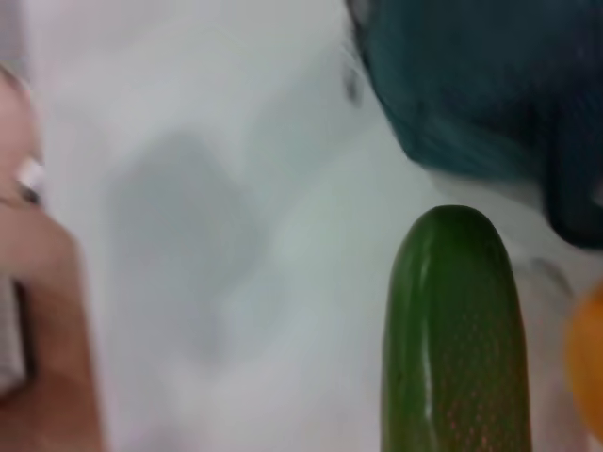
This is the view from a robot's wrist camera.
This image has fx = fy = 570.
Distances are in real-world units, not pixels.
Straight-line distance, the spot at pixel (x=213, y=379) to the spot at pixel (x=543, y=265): 19 cm.
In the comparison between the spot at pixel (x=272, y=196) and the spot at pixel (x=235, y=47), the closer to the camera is the spot at pixel (x=272, y=196).
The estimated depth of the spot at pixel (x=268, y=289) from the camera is 33 cm.
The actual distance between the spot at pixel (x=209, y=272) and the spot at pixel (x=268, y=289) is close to 4 cm.
